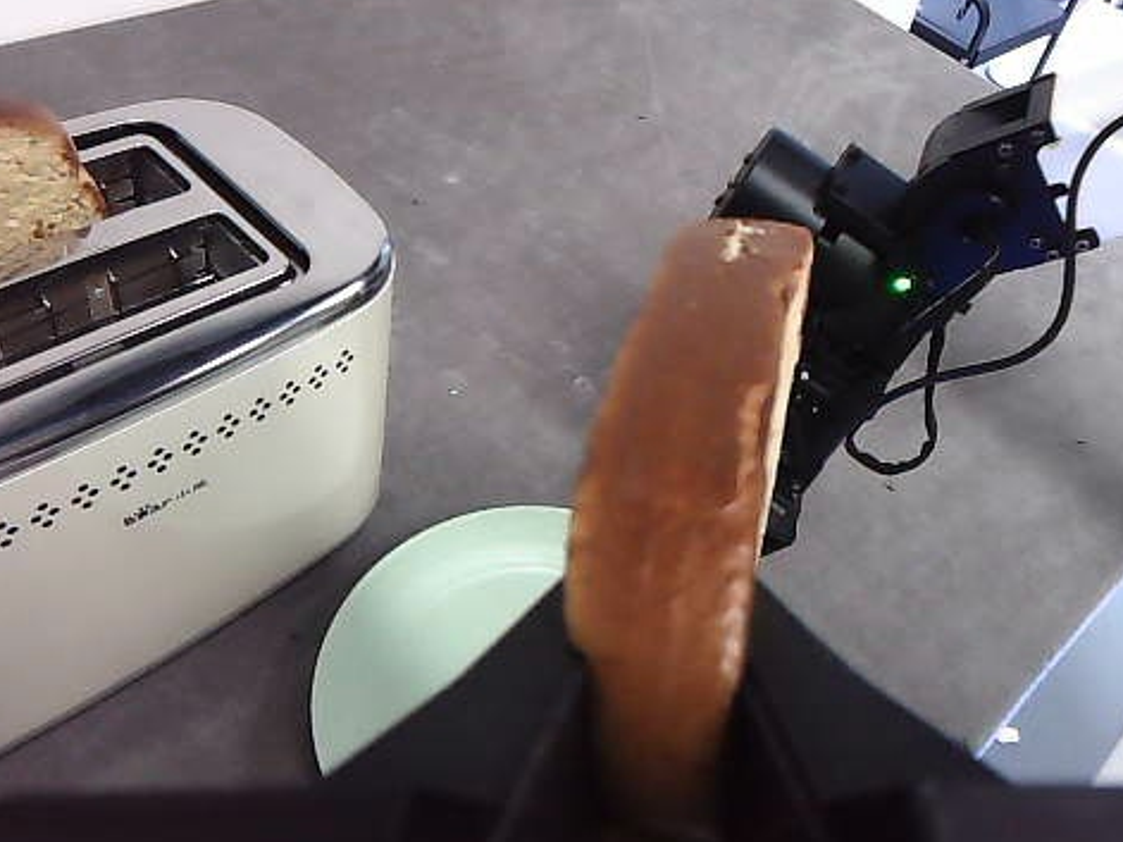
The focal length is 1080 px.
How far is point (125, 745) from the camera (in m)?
0.459
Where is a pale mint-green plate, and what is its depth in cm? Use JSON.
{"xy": [461, 580], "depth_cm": 54.1}
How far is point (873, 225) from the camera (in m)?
0.474
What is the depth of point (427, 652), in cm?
51.4
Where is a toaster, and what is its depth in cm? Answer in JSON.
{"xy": [127, 432], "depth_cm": 36.7}
